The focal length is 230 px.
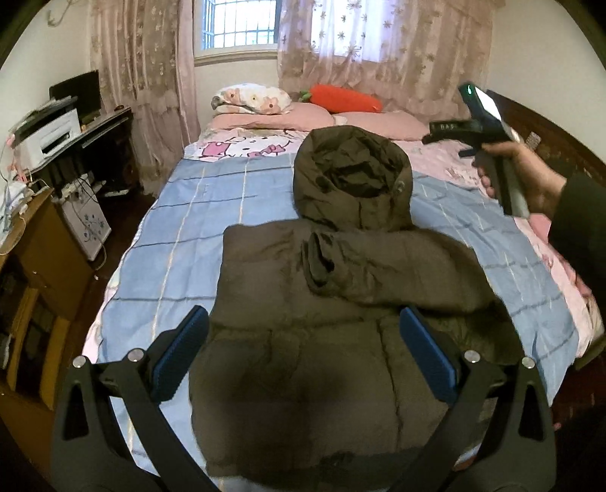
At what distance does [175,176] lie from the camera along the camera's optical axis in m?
0.739

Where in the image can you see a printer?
(49,132)

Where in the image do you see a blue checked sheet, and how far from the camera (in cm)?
(182, 235), 52.2 cm

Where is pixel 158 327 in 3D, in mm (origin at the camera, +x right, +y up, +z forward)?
(-264, -158, 343)

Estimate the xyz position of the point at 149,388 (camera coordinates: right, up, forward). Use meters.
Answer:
(-0.053, -0.050, 0.054)

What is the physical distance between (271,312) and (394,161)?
0.509 metres

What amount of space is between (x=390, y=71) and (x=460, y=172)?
34.26 inches

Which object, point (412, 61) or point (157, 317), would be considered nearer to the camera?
point (157, 317)

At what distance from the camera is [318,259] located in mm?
360

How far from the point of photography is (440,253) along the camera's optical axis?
38.0 cm

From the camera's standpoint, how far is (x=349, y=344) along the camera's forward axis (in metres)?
0.333

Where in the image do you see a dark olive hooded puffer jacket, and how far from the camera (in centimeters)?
(326, 341), 33.4 centimeters

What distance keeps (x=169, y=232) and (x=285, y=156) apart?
20.24 inches

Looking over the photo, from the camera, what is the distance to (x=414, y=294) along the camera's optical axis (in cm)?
33.7

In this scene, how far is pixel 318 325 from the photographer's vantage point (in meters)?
0.344

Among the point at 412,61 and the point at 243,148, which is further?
the point at 412,61

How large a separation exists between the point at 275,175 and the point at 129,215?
50.70 inches

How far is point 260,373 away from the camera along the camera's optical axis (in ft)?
0.896

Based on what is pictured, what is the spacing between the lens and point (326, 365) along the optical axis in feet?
0.984

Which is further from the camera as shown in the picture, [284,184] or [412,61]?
[412,61]
